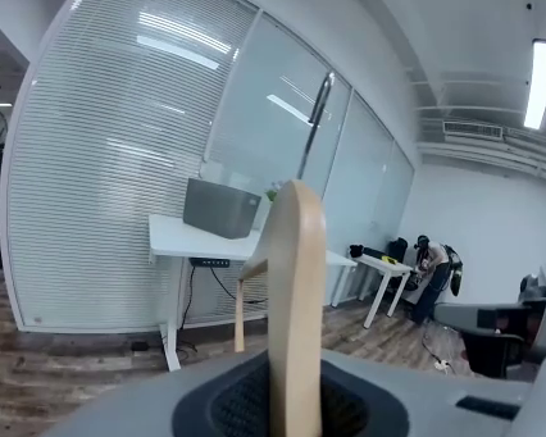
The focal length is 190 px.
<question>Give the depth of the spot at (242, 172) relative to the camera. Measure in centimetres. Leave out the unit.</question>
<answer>130</answer>
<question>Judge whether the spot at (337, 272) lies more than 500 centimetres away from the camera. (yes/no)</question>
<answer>no</answer>
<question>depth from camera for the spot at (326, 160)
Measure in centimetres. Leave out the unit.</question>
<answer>172</answer>
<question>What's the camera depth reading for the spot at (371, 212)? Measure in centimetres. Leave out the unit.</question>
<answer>239</answer>
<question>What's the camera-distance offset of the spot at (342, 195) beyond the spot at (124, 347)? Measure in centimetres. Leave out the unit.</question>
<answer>112</answer>
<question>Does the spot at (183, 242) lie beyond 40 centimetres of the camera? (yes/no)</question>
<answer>yes</answer>
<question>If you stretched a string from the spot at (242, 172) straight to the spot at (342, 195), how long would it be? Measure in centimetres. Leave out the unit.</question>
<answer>113</answer>
